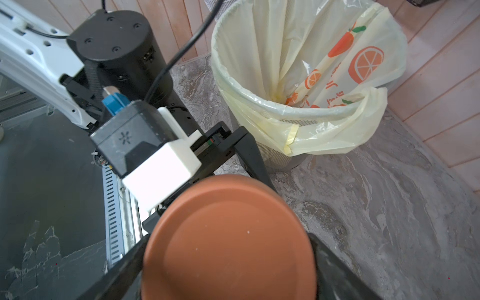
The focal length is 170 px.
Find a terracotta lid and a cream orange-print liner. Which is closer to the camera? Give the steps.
Terracotta lid: at (229, 247), depth ≈ 7.5 cm
Cream orange-print liner: at (344, 44), depth ≈ 29.3 cm
Depths: 7.5 < 29.3
Closer: terracotta lid
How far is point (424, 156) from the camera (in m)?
0.431
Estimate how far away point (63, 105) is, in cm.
33.2
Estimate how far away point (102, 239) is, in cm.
42.1
